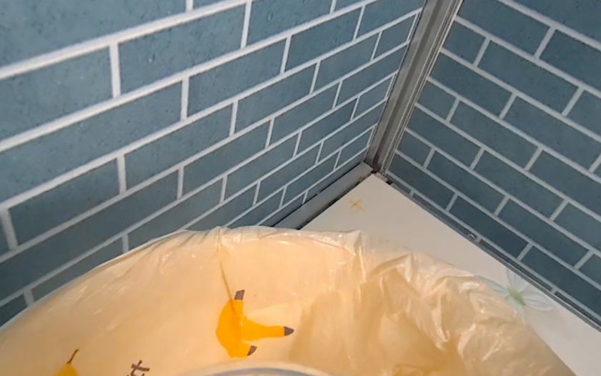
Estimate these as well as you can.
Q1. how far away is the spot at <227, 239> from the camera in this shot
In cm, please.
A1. 20.7

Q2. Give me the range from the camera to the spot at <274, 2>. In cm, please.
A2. 41.8

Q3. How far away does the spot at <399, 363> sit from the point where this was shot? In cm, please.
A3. 20.5

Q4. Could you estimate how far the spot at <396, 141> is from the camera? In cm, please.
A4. 80.9

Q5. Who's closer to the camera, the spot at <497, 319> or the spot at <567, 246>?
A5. spot at <497, 319>

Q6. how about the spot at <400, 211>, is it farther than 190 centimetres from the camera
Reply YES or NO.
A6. NO

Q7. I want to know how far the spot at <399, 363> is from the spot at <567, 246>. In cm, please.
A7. 60.5

